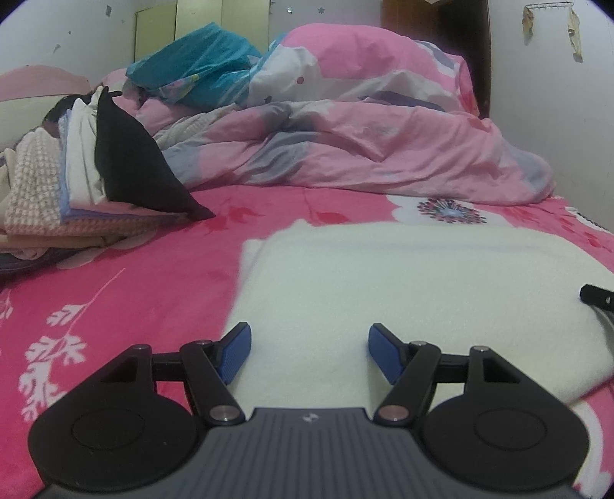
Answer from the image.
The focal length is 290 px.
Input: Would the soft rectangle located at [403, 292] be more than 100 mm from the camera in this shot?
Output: Yes.
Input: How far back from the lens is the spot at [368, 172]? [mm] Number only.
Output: 553
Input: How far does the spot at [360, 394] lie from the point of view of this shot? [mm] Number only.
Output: 127
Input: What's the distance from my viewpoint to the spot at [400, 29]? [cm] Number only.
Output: 179.6
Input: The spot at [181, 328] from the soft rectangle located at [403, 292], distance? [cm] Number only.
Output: 17.1
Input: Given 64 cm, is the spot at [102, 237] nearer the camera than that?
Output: Yes.
